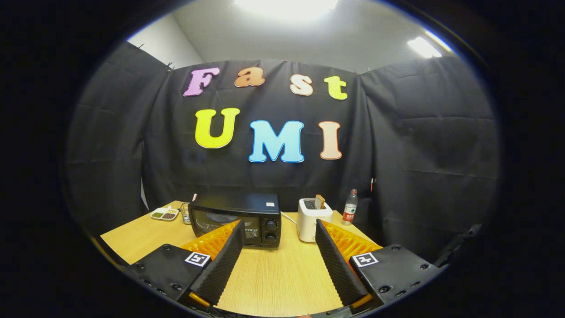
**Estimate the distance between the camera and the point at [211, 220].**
42.6 cm

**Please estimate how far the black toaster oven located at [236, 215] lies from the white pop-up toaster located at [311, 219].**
26.9 cm

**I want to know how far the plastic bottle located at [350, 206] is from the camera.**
64.3 cm

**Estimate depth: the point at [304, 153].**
95.1 cm

